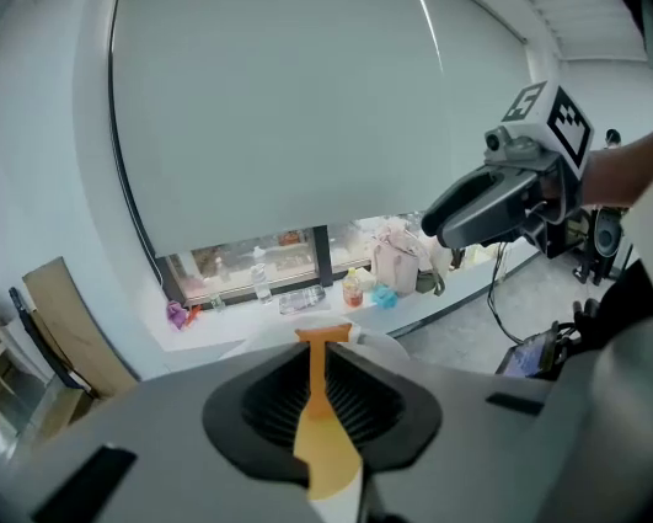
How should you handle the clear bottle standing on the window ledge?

Grip it gently and keep it upright.

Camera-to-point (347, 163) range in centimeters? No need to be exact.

80 cm.

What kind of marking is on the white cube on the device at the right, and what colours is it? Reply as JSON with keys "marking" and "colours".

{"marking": "square, blocky fiducial-style pattern", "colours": ["black", "white"]}

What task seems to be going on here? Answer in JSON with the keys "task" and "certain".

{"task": "someone appears to be operating a hand-held gripper, perhaps to record demonstrations; the exact goal is unclear", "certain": false}

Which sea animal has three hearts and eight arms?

An octopus

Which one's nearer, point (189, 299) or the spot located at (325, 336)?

The spot located at (325, 336).

